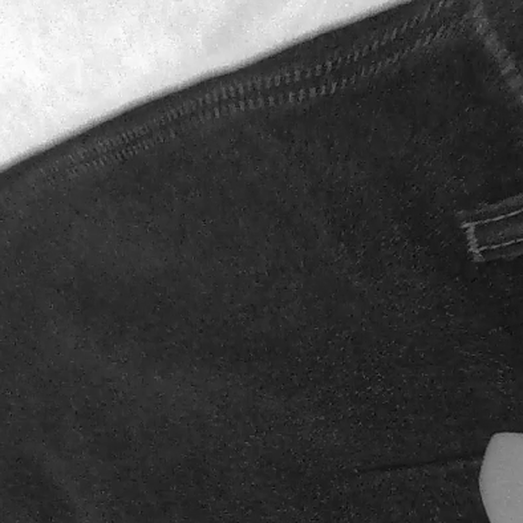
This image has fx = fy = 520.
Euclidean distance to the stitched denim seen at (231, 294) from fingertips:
8.9 centimeters
